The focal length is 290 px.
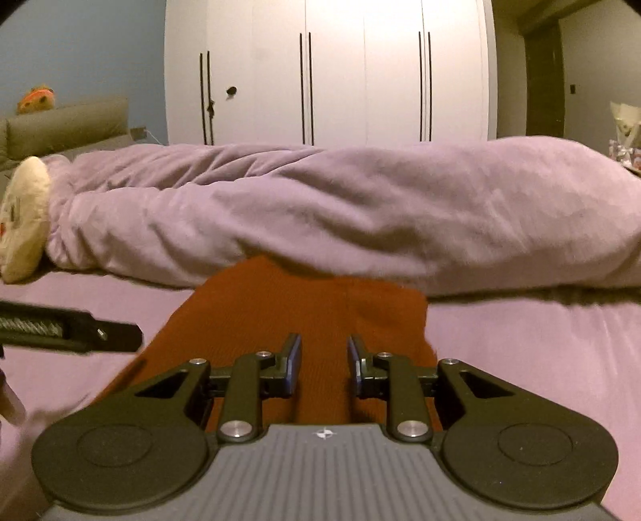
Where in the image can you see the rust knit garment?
(289,321)

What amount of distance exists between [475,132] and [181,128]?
2243mm

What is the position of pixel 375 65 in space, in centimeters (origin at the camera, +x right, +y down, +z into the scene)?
(33.8, -135.7, 163.0)

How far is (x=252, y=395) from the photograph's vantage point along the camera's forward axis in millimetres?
70

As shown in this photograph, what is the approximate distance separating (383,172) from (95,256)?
1.626ft

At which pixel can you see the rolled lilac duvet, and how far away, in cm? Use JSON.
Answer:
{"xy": [341, 213], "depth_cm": 34.5}

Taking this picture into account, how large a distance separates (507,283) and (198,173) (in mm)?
554

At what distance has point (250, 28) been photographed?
5.272 feet

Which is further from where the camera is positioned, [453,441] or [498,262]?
[498,262]

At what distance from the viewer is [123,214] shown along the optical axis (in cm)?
40.4

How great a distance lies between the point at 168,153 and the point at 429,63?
177.8 cm

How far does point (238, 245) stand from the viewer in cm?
34.8

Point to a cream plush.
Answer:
(24, 225)

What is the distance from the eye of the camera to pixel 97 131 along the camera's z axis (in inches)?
46.71

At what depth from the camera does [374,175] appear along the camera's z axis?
1.119 ft

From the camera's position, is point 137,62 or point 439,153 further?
point 137,62

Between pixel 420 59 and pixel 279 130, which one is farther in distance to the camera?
pixel 279 130

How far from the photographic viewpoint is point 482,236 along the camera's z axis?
0.291 meters

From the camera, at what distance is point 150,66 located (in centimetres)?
165.3

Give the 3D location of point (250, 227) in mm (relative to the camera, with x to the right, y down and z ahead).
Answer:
(-91, -52, 360)
